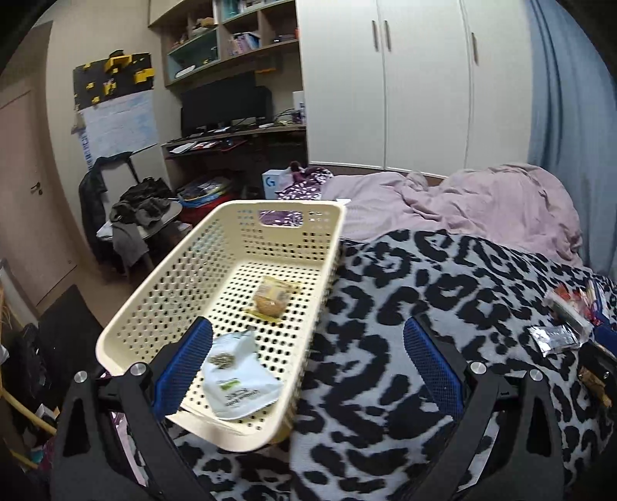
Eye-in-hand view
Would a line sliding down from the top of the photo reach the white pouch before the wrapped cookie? No
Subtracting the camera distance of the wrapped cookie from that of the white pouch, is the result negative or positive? Negative
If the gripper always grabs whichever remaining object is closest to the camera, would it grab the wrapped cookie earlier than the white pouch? No
